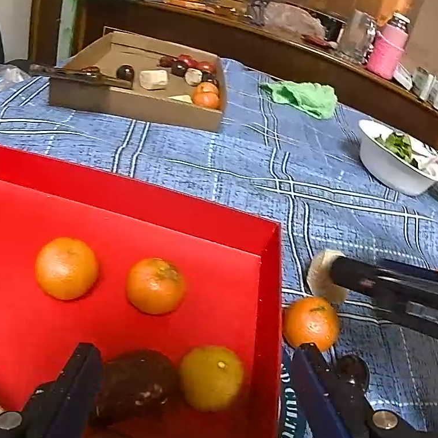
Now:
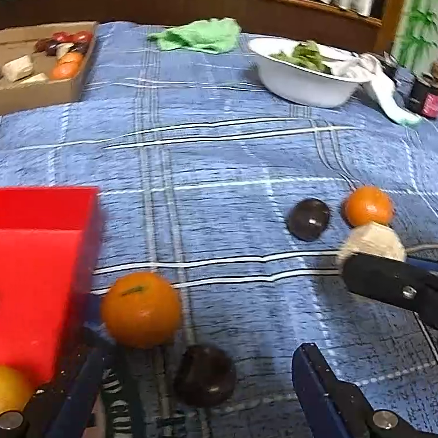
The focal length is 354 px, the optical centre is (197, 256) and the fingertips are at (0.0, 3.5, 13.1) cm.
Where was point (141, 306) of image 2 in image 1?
[323, 322]
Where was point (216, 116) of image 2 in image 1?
[334, 183]
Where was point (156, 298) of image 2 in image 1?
[332, 319]
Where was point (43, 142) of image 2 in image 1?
[193, 161]
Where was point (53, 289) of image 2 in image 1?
[243, 296]
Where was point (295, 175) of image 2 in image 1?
[392, 248]
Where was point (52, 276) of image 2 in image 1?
[239, 285]
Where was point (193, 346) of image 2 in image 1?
[344, 357]
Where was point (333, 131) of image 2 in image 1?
[417, 219]
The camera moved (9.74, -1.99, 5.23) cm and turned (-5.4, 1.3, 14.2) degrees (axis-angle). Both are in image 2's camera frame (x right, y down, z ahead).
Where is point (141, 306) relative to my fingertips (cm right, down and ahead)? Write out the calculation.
Match in image 1: (323, 322)
Lens distortion: small
Corrected for the turn = (323, 322) rotated by (5.4, -1.3, -14.2) degrees = (321, 257)
Shift in x = 321 − 141 = 180 px
Pixels from centre = 321 − 197 = 124 px
Depth = (focal length × move right − pixels from centre × move ahead) / shift = (354 × 9.74 − 124 × 5.23) / 180 = (3447.96 − 648.52) / 180 = 2799.44 / 180 = 15.6 cm
Right of the camera = (x − centre x) × depth / focal length = (141 − 197) × 15.6 / 354 = -2.5 cm
Down from the camera = (y − centre y) × depth / focal length = (306 − 256) × 15.6 / 354 = 2.2 cm
From the fingertips = (right, down, depth) − fingertips = (-2.5, 2.2, 15.6) − (0.0, 3.5, 13.1) = (-2.5, -1.3, 2.5) cm
Would the fingertips close on that exact spot? no
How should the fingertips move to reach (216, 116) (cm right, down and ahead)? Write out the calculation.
Match in image 1: (334, 183)
Lens distortion: too large to triangulate
Depth by eye ≈ 30.5 cm
Right of the camera ≈ 1.7 cm
Down from the camera ≈ -12.7 cm
From the fingertips = (right, down, depth) − fingertips = (1.7, -12.7, 30.5) − (0.0, 3.5, 13.1) = (1.7, -16.2, 17.4) cm
Would the fingertips close on that exact spot? no
